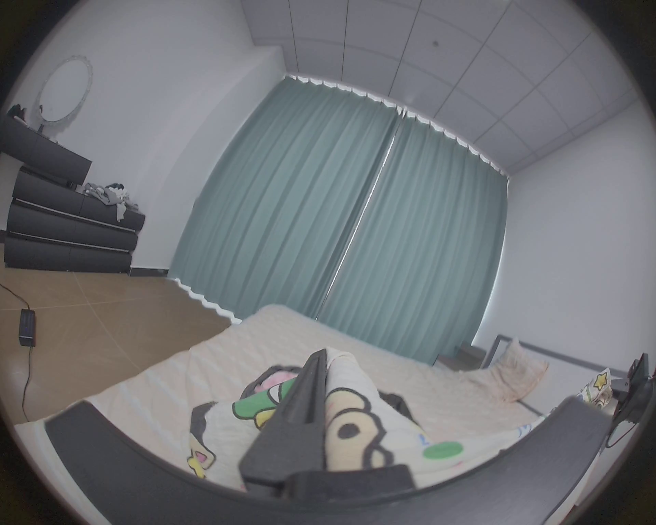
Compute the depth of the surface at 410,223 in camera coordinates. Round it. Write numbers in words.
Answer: one hundred fifty-two centimetres
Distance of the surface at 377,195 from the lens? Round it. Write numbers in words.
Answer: one hundred fifty-three centimetres
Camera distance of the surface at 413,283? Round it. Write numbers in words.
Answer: one hundred forty-nine centimetres
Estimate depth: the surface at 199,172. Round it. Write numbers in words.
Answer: one hundred thirty-nine centimetres
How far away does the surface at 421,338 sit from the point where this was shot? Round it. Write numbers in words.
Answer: one hundred forty-six centimetres
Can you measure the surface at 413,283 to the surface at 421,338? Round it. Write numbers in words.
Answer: fifty-three centimetres
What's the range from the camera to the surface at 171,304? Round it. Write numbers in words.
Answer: one hundred thirteen centimetres
